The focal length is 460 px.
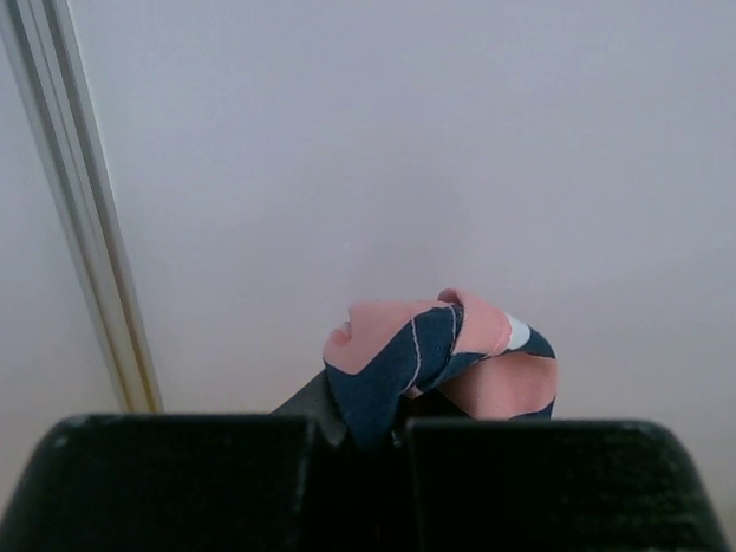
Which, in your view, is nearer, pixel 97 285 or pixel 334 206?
pixel 334 206

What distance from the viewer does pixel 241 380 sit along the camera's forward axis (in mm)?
503

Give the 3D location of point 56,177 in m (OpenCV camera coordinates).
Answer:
(-0.254, -0.080, 0.374)

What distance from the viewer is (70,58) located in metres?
0.341

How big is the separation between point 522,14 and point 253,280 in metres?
0.297

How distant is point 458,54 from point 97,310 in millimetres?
396

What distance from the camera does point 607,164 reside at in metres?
0.307

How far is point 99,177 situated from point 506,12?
34.1cm

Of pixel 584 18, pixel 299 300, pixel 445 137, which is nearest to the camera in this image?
pixel 584 18

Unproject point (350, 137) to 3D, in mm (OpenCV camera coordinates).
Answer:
(-14, -101, 337)

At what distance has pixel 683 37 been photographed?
0.264m

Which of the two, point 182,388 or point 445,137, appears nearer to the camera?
point 445,137

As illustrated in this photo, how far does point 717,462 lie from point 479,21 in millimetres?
441

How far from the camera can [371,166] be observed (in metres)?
0.344

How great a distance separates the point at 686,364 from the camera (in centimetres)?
37.0

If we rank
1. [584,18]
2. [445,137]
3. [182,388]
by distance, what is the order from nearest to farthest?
[584,18]
[445,137]
[182,388]

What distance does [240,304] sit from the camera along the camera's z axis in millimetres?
444

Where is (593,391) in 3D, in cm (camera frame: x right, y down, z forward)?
(20.2, 10.4, 40.6)

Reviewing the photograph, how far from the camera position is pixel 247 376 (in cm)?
49.9

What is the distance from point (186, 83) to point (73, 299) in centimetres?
22.7

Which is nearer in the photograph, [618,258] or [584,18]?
[584,18]

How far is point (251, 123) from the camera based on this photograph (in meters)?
0.348

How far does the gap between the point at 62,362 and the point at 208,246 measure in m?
0.173
